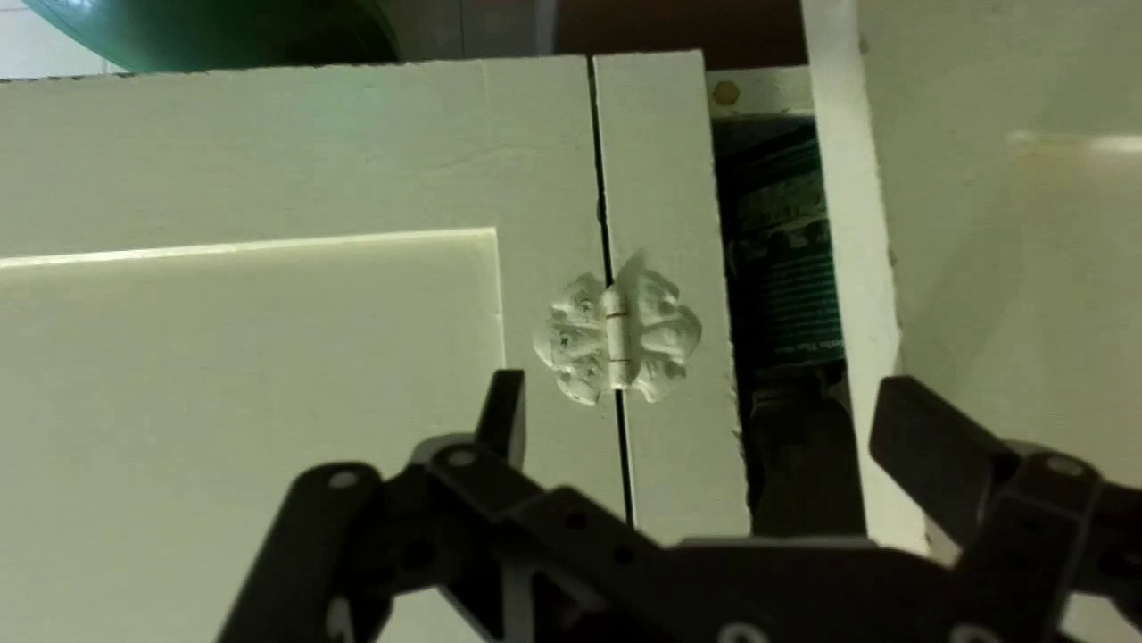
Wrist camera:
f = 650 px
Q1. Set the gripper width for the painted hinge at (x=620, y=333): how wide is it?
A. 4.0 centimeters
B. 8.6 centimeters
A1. A

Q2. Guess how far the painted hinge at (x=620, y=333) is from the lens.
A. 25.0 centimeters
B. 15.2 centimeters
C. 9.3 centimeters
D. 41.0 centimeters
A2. A

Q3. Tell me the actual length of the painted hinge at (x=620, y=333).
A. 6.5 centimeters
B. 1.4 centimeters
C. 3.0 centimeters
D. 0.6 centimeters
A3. A

